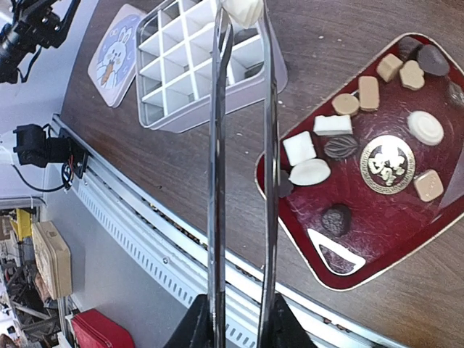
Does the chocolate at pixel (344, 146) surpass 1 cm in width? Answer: Yes
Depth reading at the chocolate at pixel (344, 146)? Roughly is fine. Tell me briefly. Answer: Approximately 21 cm.
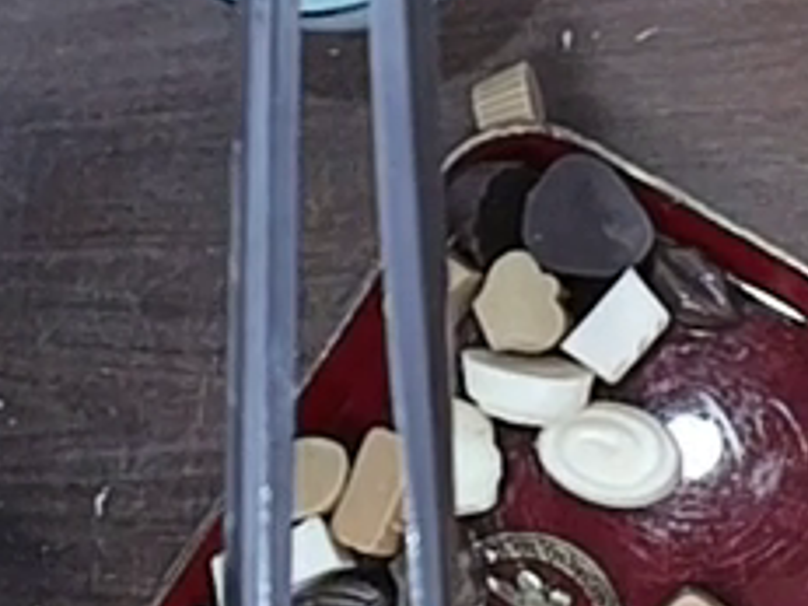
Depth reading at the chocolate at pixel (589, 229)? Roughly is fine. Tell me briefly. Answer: Approximately 30 cm.
